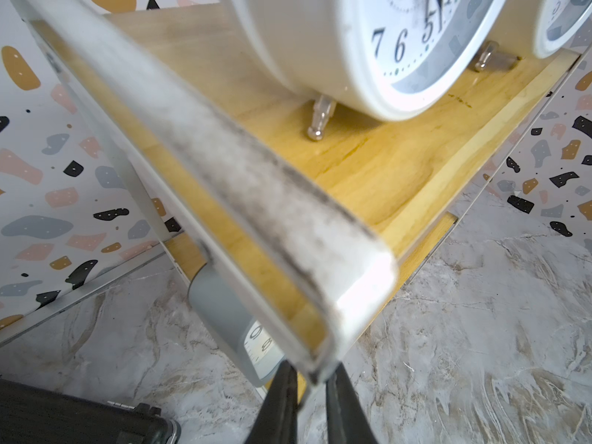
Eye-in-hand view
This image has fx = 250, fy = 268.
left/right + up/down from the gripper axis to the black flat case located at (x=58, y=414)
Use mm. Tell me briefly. Shift 251mm to the left and 172mm down.
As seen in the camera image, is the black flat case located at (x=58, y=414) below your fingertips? Yes.
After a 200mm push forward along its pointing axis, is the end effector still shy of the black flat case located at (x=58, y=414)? No
